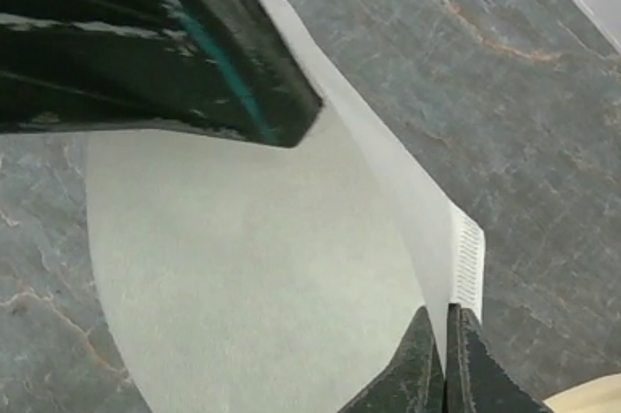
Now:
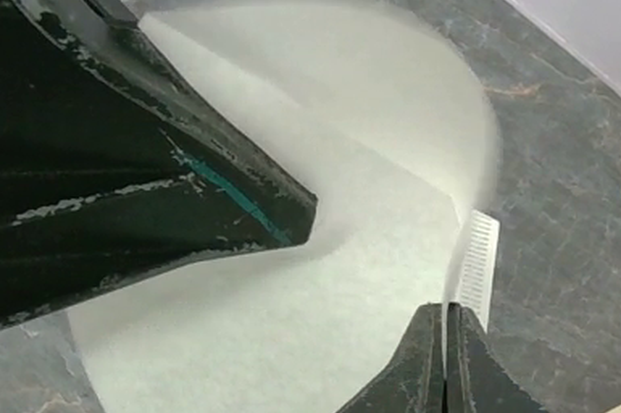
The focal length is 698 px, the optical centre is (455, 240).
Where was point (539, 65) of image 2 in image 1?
[563, 33]
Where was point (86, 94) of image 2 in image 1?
moved
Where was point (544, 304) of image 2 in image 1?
[533, 272]
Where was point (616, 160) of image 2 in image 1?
out of view
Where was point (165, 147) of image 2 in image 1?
moved
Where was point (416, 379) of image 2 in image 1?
on the gripper
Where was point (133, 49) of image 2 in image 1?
out of view
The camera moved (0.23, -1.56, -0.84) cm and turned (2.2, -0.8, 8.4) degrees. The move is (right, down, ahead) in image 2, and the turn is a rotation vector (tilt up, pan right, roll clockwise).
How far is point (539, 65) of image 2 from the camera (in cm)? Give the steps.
Match in image 1: (563, 33)
Lens distortion: small
With the camera's turn undone = (563, 33) rotated by (-2.2, 0.8, -8.4) degrees = (543, 47)
Parallax in y = 47 - 65 = -18 px
Pixels from centre = 47 - 240 = -193 px
Depth = (focal length * move down - pixels from centre * move ahead) / parallax = (698 * (-1.56) - (-193) * (-0.84)) / (-18) = (-1088.88 - 162.12) / (-18) = -1251 / (-18) = 69.5 cm
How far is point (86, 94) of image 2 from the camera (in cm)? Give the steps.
Match in image 1: it moved, so can't triangulate
Depth by eye: about 11.5 cm
